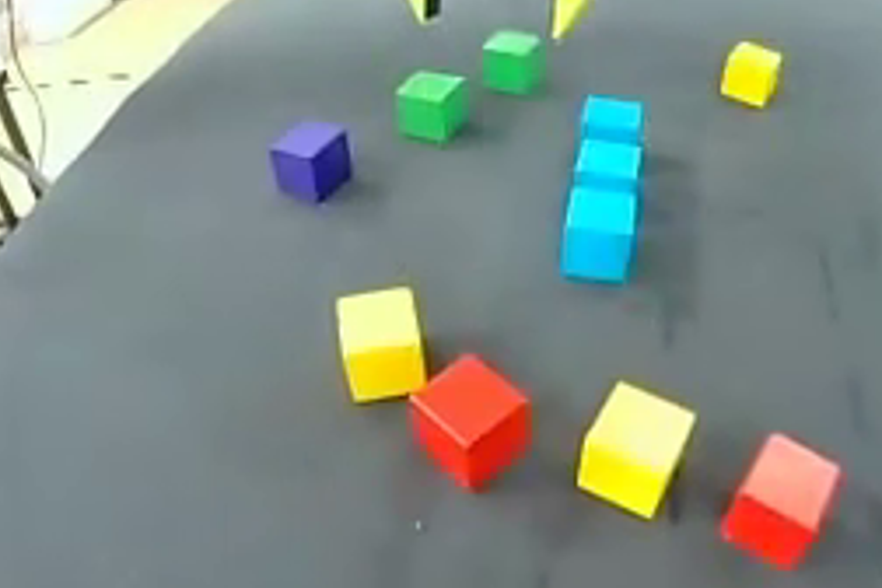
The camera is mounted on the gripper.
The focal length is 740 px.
The yellow cube at <638, 439> has a width of 3.0 centimeters.
From the viewpoint of this photo, the purple cube at <309, 159> is 34.3 centimeters away.
The distance from the camera to the green plastic cube at <435, 99> comes out to 38.1 centimeters.
From the viewpoint of this photo, the yellow cube at <638, 439> is 24.7 centimeters away.
